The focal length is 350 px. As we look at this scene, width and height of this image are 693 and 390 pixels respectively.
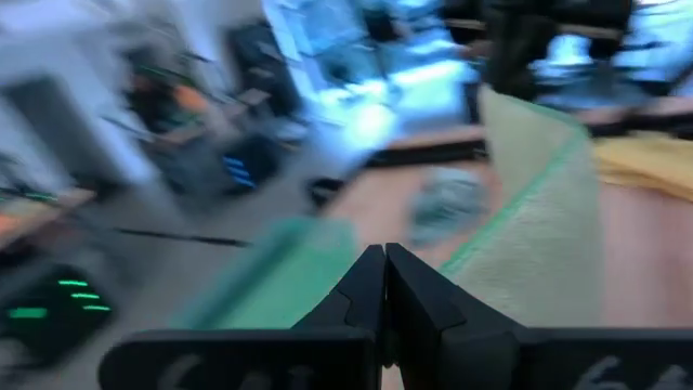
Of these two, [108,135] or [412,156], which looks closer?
[412,156]

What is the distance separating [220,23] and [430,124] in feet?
9.11

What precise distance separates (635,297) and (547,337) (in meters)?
0.43

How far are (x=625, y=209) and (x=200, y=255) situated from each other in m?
2.82

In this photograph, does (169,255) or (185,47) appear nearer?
(169,255)

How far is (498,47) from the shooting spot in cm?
35.7

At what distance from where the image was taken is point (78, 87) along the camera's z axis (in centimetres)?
341.7

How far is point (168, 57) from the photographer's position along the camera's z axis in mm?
3833

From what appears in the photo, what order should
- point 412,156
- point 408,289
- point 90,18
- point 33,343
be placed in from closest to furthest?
point 408,289 → point 412,156 → point 33,343 → point 90,18

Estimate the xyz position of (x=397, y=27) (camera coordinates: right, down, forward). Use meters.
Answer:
(0.590, -2.094, 4.266)

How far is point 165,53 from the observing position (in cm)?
381.8

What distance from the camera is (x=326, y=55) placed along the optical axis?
14.522 ft

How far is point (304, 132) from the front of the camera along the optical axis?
4451 millimetres

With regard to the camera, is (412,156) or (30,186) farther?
(30,186)

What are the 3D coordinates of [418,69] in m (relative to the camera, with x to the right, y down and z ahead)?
(0.879, -1.649, 4.469)

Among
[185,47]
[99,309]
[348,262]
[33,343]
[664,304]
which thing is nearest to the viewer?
[664,304]

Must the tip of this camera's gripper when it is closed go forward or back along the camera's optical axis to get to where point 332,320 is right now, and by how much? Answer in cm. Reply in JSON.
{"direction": "back", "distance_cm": 4.9}

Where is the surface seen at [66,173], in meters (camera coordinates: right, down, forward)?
(-2.766, -0.245, 3.388)

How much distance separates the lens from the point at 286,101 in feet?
14.70

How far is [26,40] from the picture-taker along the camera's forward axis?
3.19 meters

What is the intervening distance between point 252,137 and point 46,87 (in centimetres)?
196.0

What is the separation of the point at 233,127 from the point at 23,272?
7.275 feet

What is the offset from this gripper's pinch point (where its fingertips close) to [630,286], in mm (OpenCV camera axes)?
(287, 74, 257)

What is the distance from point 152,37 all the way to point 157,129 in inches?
38.79

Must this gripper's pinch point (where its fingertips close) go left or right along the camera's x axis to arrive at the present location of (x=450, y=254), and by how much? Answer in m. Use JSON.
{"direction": "right", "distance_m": 0.137}

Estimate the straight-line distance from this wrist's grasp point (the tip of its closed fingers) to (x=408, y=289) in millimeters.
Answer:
33

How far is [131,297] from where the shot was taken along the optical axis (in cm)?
254.4
